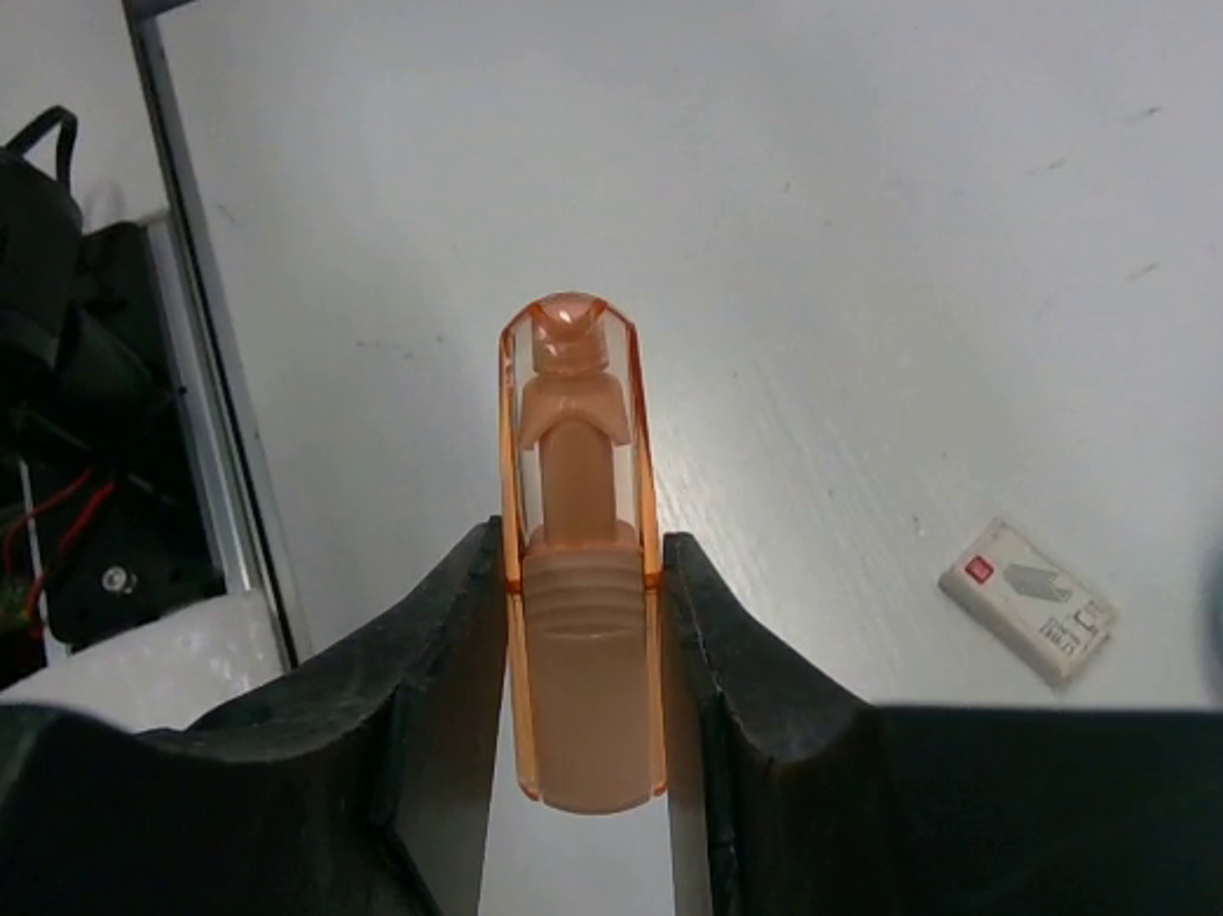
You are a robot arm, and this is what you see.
* **required jaw opening for the white eraser (centimeters):** 3
